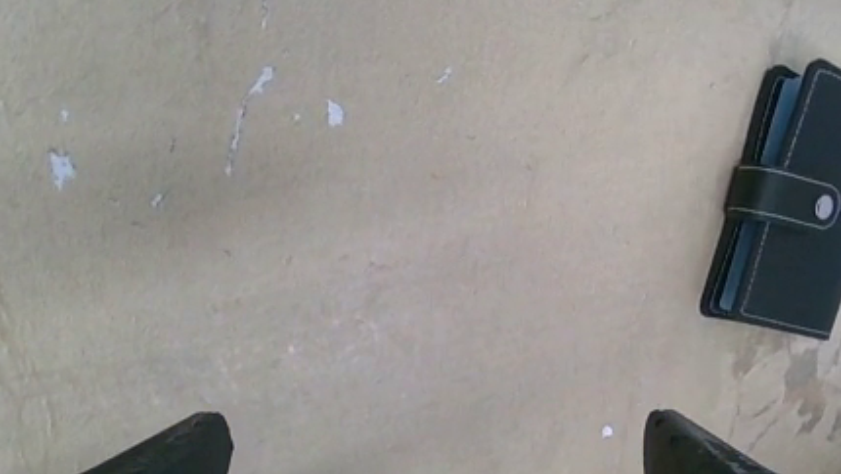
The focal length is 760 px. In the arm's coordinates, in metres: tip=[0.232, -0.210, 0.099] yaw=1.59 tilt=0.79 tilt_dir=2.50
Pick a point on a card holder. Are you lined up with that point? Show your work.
Card holder: at (820, 128)
Where the gripper would land if lowered straight down: (283, 327)
Gap right in the image ~ 0.209 m
Gap up in the image ~ 0.056 m
Image right, in the arm's axes = (cos(yaw), sin(yaw)) = (cos(1.59), sin(1.59)) = (-0.019, 1.000)
Image up, in the arm's axes = (-sin(yaw), cos(yaw)) = (-1.000, -0.019)
Move = gap right * image right + gap up * image up = 0.209 * (-0.019, 1.000) + 0.056 * (-1.000, -0.019) = (-0.060, 0.208) m
Target = tip + move = (0.232, -0.210) + (-0.060, 0.208) = (0.172, -0.002) m
Length of the move = sqrt((-0.060)**2 + 0.208**2) = 0.216 m
Lined up (within 0.02 m)? 0.216 >= 0.02, so no
